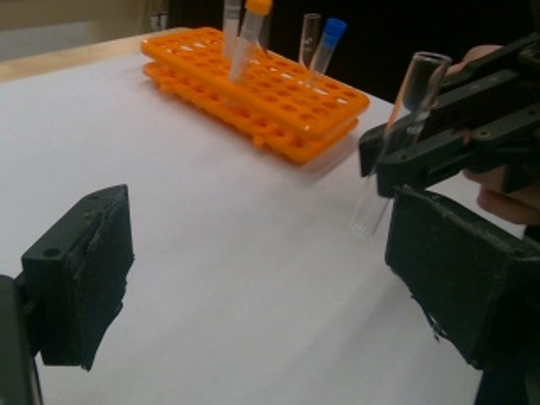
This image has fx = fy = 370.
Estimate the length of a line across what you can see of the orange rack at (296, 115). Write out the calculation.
Physical size: about 24.8 cm
Edge pixels: (141, 44), (345, 134)
Apparent size = sqrt((345 - 141)^2 + (134 - 44)^2) = 223 px
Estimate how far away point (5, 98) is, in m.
0.380
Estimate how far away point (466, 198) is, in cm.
35.4
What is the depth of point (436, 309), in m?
0.081
